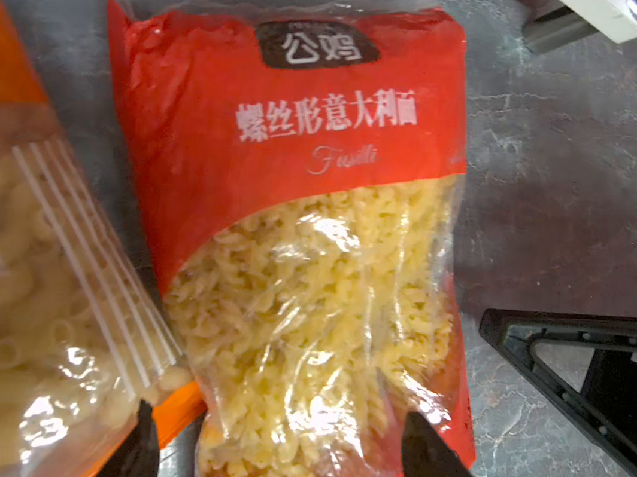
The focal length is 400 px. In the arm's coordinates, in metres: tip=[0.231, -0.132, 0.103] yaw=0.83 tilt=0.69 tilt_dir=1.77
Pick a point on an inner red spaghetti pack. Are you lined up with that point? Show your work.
Inner red spaghetti pack: pixel (291, 116)
Spot straight below the gripper: (208, 371)
Offset right in the picture ≈ 0.027 m
Offset up in the picture ≈ 0.087 m
Picture right, in the arm's axes = (cos(yaw), sin(yaw)) = (cos(0.83), sin(0.83)) = (0.675, 0.738)
Picture up, in the arm's axes = (-sin(yaw), cos(yaw)) = (-0.738, 0.675)
Move = offset right × picture right + offset up × picture up = 0.027 × (0.675, 0.738) + 0.087 × (-0.738, 0.675) = (-0.046, 0.079) m
Goal = tip + move = (0.231, -0.132) + (-0.046, 0.079) = (0.185, -0.053) m
Length of the move = √((-0.046)² + 0.079²) = 0.091 m
Lined up (within 0.02 m)? 0.091 ≥ 0.02, so no
